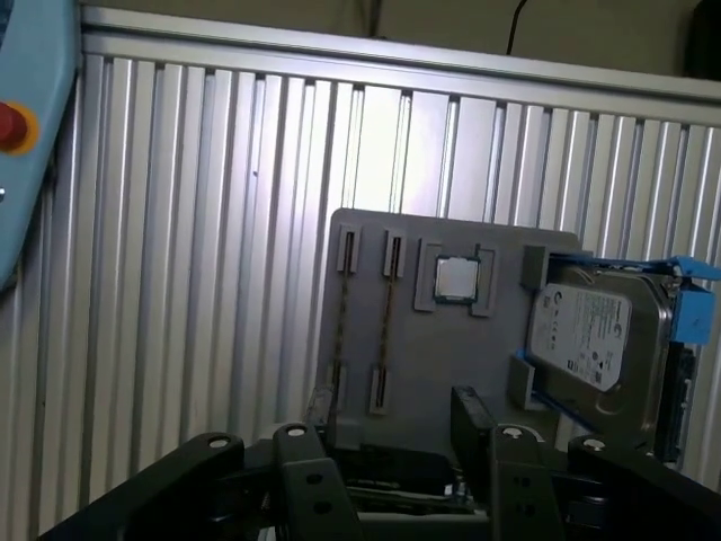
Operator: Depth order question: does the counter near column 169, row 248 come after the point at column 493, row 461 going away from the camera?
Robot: yes
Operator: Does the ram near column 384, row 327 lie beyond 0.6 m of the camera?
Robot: no
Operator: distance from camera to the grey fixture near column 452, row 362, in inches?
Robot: Depth: 14.5 in.
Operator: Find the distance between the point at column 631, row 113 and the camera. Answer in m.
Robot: 0.365 m, roughly.
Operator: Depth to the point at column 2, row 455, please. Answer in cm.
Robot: Roughly 36.9 cm from the viewpoint.
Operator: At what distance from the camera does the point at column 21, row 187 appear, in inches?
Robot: 12.7 in from the camera.
